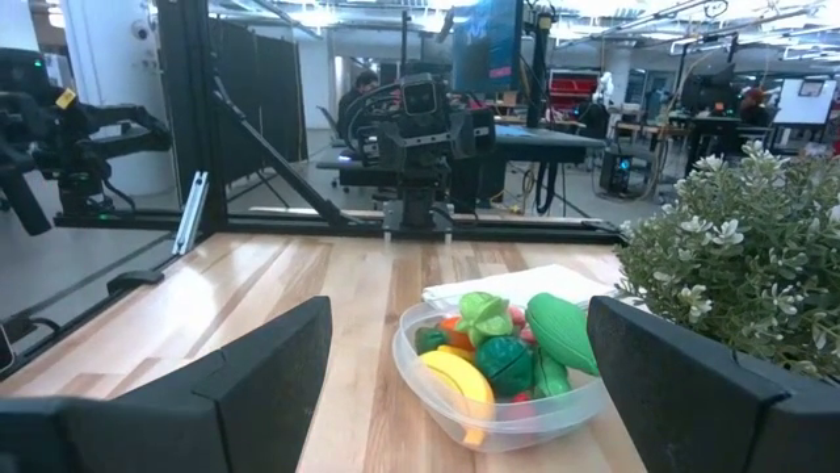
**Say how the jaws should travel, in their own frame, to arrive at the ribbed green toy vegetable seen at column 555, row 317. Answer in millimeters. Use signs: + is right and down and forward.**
[104, 133, 223]

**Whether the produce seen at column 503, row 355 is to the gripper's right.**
yep

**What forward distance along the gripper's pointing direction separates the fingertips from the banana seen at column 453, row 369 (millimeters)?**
192

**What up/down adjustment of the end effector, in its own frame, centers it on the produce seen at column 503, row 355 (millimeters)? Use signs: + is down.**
150

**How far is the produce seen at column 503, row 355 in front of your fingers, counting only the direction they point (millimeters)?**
193

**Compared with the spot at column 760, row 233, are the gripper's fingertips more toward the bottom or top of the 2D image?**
bottom

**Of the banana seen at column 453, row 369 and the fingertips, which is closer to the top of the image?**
the fingertips

